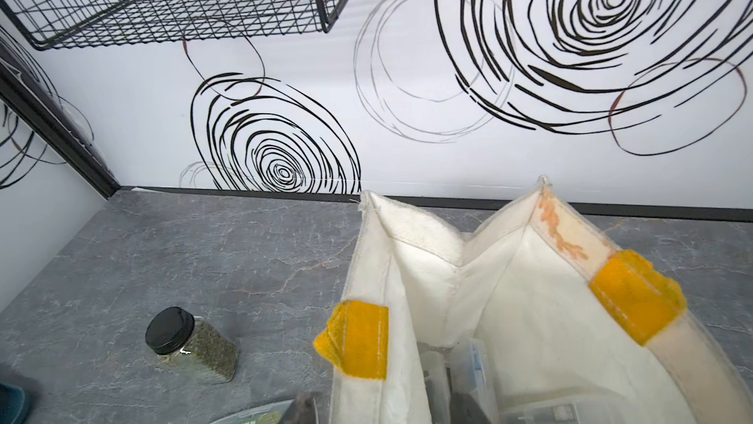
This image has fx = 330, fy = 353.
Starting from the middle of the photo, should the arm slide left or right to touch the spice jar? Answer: left
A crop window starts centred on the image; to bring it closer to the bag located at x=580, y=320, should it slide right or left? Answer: right
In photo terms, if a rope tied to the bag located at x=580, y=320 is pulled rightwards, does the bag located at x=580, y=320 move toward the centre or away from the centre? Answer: away from the centre
